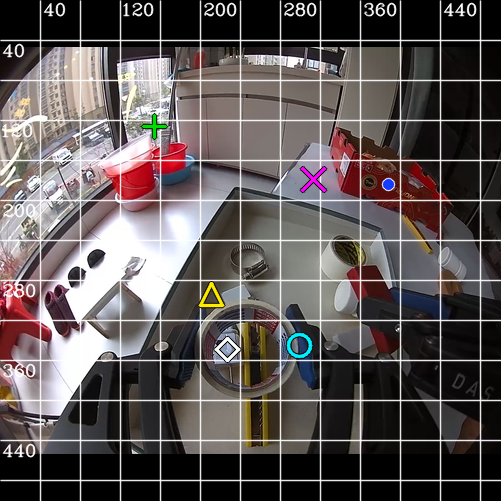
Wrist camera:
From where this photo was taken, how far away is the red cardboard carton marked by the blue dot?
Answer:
approximately 26.6 cm
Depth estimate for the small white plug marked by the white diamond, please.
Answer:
approximately 12.8 cm
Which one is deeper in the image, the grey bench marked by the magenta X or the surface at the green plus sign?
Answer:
the surface at the green plus sign
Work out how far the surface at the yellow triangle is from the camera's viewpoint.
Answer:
approximately 17.5 cm
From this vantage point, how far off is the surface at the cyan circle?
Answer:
approximately 8.5 cm
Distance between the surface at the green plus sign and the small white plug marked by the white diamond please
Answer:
approximately 166.2 cm
